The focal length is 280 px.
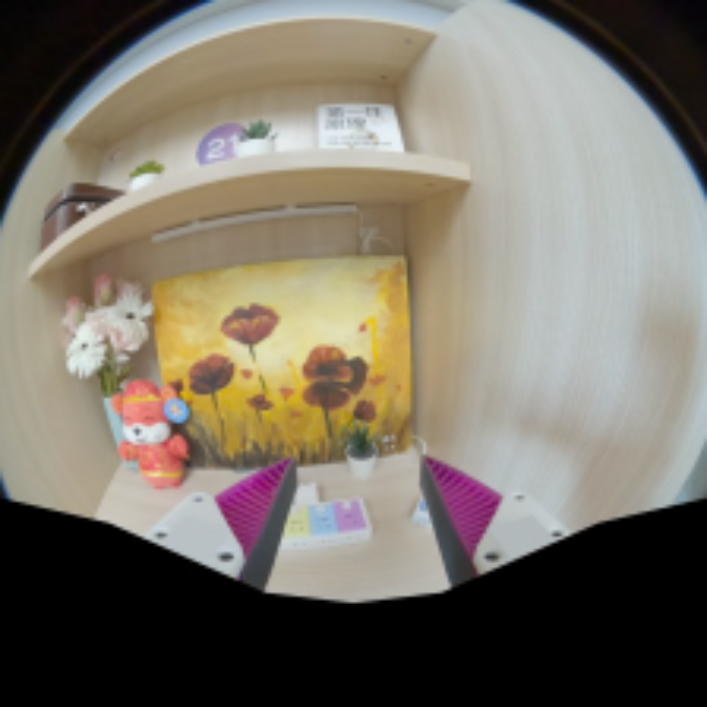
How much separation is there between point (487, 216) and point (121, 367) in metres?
0.668

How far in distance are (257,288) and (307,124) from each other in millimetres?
367

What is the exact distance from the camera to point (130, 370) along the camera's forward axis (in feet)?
1.447

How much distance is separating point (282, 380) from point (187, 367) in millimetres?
191

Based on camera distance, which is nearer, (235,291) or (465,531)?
(465,531)

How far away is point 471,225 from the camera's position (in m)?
0.286

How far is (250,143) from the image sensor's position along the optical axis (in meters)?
0.265

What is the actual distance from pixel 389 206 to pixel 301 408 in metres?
0.423

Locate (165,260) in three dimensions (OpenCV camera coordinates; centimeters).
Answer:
(-38.5, -18.9, 44.3)

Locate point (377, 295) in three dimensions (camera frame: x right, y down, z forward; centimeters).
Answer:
(4.1, -10.3, 48.9)

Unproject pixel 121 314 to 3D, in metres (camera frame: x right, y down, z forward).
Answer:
(-0.437, -0.072, 0.372)

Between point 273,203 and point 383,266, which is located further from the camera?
point 383,266

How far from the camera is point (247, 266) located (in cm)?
44.8

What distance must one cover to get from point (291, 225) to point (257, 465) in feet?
1.573

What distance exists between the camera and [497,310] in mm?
271

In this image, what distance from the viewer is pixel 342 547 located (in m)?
0.350

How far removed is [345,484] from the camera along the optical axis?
1.588 ft

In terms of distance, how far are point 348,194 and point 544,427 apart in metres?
0.397

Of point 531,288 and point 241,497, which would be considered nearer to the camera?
point 241,497

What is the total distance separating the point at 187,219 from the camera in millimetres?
373

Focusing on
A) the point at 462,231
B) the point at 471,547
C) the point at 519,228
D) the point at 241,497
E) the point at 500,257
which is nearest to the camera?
the point at 471,547

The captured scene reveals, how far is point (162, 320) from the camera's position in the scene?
1.435 ft

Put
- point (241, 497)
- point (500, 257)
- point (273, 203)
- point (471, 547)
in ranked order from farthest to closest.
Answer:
point (273, 203)
point (500, 257)
point (241, 497)
point (471, 547)
